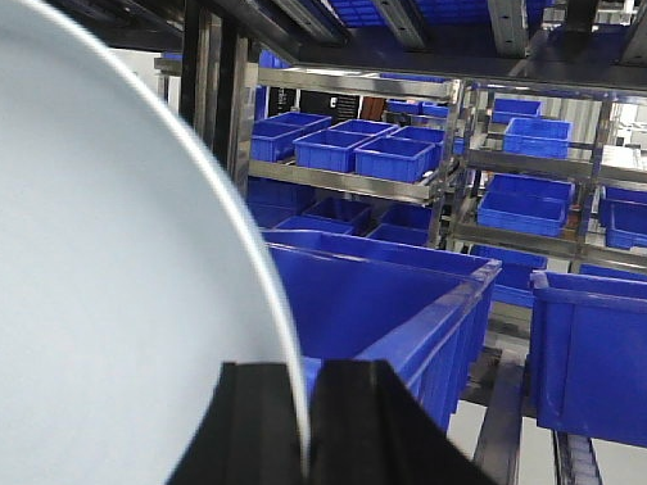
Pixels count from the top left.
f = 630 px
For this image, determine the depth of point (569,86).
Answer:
956 mm
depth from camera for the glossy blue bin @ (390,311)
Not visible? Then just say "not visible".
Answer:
672 mm
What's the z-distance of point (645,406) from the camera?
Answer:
735 mm
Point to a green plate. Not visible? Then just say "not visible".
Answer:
not visible
